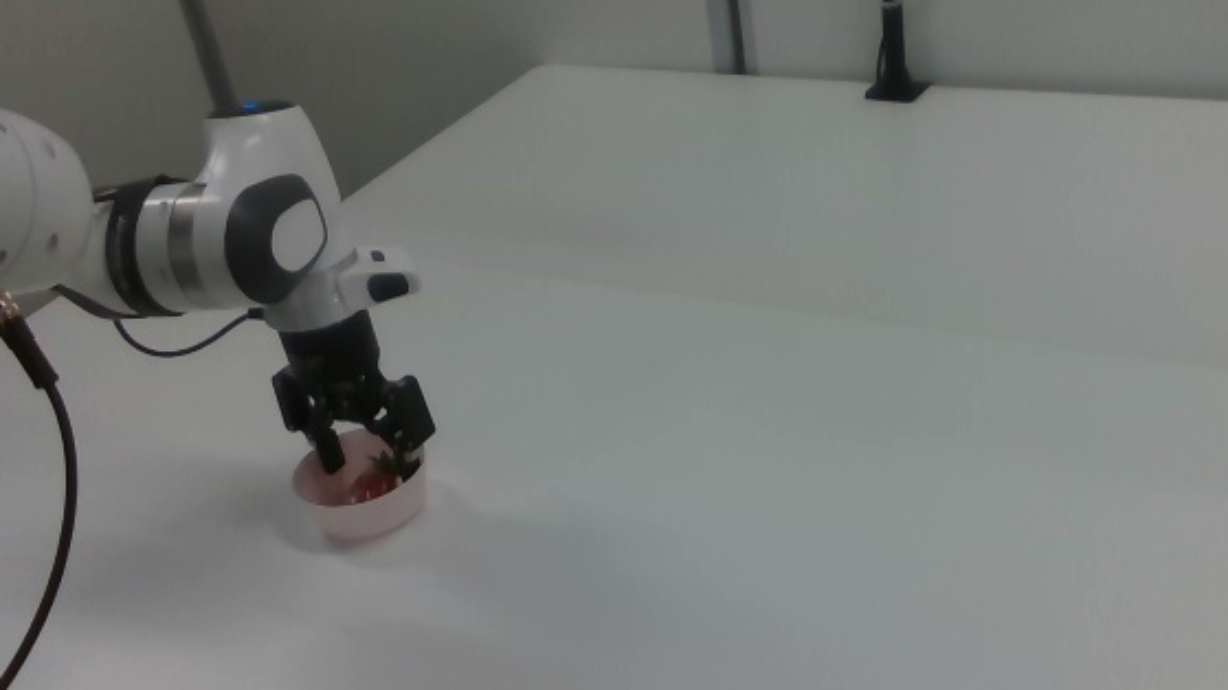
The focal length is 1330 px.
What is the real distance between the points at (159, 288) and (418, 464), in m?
0.286
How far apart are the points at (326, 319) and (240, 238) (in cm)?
14.4
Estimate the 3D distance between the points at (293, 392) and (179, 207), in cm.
25.7
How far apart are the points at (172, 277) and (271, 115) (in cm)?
14.6
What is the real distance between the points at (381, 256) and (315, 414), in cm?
16.1
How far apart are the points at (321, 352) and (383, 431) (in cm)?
9.1
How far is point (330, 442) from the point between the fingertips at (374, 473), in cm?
5.0
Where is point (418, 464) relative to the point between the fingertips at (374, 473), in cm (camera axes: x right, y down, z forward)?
4.7, -1.0, -3.2
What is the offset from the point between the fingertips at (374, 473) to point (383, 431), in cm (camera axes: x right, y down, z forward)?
2.2, -4.0, -5.7
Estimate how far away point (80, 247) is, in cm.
77.8
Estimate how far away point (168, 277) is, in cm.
96.5
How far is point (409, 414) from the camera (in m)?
1.132
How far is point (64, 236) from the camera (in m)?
0.759
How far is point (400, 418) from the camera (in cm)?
113.0
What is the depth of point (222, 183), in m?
0.970
